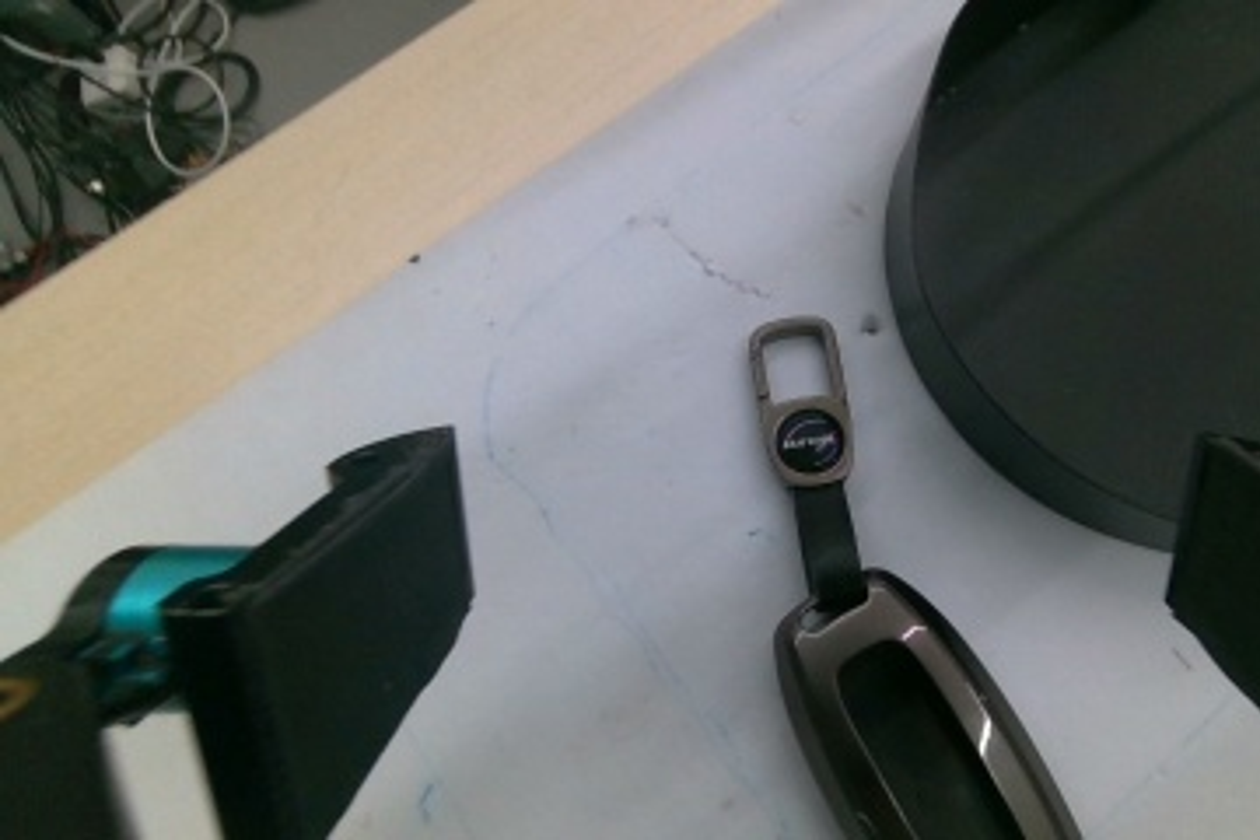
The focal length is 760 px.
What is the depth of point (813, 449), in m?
0.175
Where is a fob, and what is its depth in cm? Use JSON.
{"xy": [918, 750], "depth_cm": 14.7}
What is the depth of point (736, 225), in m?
0.199
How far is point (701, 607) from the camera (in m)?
0.173
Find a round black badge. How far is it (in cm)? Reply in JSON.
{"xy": [810, 435], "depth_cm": 17.6}
